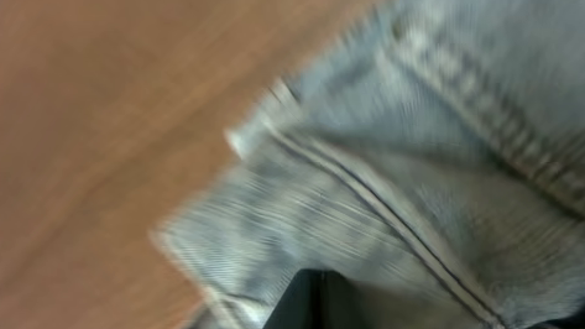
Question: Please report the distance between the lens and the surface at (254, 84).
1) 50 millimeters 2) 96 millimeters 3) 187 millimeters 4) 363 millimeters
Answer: 3

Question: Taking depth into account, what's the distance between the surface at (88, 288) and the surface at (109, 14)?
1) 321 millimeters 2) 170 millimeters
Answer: 2

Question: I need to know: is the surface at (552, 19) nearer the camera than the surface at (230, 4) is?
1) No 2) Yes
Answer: 2

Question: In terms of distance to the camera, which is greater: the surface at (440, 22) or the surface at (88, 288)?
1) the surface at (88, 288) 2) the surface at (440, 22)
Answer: 1

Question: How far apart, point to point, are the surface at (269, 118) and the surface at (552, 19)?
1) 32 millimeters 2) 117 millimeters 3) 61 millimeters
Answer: 2

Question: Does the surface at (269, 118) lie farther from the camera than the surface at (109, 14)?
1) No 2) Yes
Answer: 1

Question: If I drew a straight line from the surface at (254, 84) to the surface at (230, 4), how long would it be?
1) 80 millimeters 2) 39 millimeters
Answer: 2

